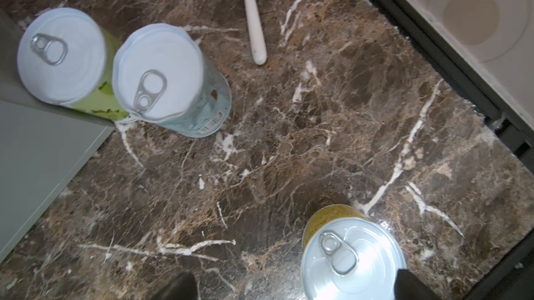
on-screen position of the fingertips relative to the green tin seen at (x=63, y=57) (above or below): Below.
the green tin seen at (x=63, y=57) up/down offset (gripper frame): 8cm up.
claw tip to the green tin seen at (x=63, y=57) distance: 24cm.
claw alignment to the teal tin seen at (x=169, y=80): 10cm left, then 7cm up.
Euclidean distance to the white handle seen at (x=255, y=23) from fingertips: 22cm.
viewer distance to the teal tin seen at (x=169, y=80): 16cm.
